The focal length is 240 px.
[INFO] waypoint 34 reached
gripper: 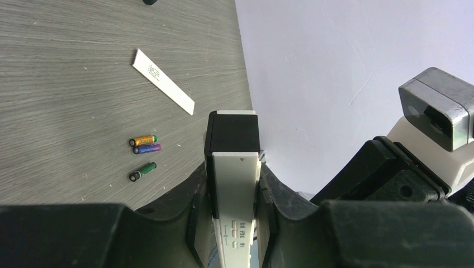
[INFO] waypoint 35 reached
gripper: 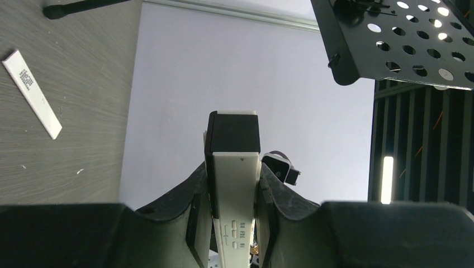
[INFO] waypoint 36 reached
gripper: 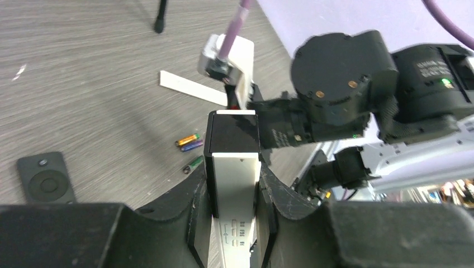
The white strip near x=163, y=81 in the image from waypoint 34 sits 37.7 centimeters from the camera.
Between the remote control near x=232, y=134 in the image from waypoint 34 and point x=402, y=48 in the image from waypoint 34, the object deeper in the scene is point x=402, y=48 in the image from waypoint 34.
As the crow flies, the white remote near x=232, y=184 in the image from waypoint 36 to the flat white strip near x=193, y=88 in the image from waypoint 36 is 35.8 centimeters.
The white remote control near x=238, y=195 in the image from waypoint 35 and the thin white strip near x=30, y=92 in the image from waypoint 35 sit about 37.4 centimeters from each other.
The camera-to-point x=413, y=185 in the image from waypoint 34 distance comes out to 15.1 centimeters.
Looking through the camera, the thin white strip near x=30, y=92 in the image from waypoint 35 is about 33.5 centimeters away.
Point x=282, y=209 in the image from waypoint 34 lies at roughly 7.0 centimeters from the camera.
